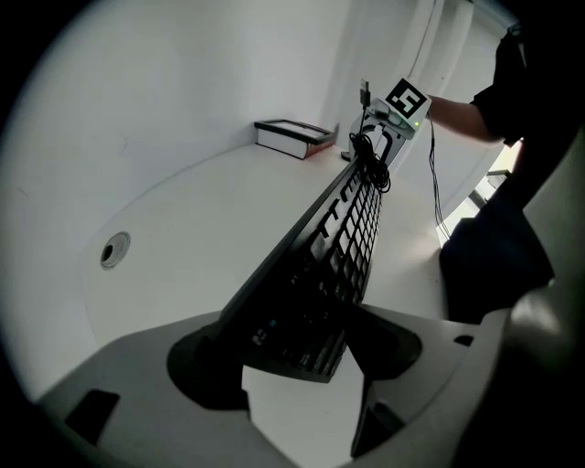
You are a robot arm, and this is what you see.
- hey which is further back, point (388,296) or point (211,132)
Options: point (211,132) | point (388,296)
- point (211,132)
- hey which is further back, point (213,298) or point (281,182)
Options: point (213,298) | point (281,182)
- point (281,182)
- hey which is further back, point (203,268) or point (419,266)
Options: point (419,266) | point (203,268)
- point (419,266)
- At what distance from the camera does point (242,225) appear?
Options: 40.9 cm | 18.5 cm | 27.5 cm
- 18.5 cm
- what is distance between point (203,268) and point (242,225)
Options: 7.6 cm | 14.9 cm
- 7.6 cm
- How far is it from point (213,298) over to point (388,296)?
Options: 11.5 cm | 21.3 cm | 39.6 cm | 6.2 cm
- 21.3 cm
